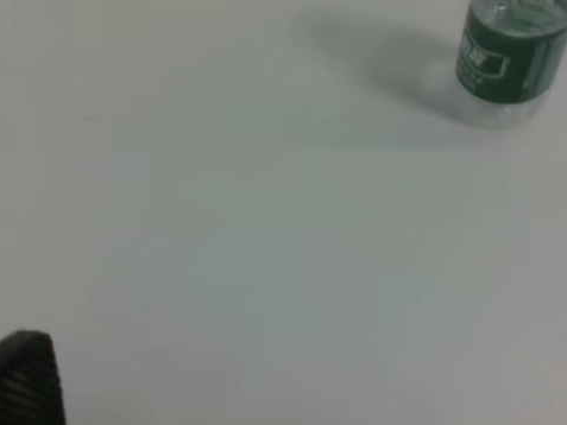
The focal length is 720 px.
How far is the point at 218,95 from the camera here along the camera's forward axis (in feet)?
1.400

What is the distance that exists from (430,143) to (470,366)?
133mm

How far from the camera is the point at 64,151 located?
0.404m

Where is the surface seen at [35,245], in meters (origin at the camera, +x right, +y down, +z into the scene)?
(-0.123, 0.016, 0.365)

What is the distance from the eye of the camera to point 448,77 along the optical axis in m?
0.426

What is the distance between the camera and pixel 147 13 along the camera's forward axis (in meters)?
0.478

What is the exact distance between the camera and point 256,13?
47.3cm

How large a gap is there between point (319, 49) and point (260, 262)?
0.531 ft

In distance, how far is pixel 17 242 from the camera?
1.201 ft

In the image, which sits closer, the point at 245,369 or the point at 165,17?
the point at 245,369

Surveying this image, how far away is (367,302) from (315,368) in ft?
0.136

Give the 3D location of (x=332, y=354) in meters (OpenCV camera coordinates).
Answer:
(0.022, 0.063, 0.321)

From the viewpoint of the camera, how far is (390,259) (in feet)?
1.149

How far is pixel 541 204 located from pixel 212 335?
0.583 feet

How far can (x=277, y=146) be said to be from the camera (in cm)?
39.9

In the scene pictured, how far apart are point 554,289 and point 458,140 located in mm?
100

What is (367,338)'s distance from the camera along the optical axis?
12.78 inches

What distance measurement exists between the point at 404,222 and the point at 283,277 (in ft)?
0.225

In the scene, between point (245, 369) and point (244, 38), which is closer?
point (245, 369)

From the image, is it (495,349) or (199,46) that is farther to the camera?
(199,46)

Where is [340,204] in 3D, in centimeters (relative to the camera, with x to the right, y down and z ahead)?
(2.9, -0.4, 37.2)
